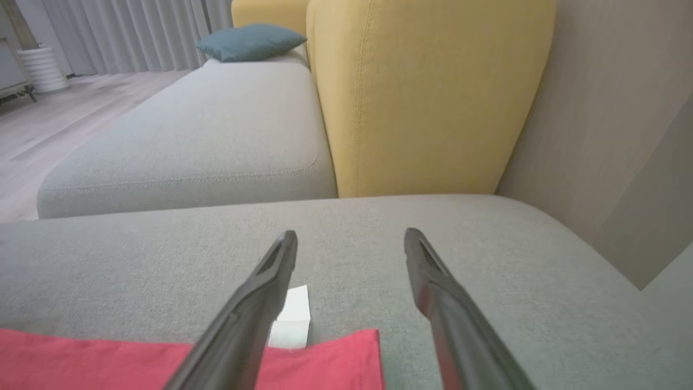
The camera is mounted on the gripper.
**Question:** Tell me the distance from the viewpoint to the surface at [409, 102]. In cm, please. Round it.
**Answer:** 38 cm

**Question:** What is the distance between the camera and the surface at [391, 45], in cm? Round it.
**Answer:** 34 cm

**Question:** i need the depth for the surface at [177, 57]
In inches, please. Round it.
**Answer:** 118 in

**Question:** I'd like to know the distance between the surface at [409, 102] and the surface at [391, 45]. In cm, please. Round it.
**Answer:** 8 cm

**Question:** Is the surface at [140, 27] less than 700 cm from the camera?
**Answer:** yes

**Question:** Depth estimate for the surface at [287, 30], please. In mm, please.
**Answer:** 1460 mm

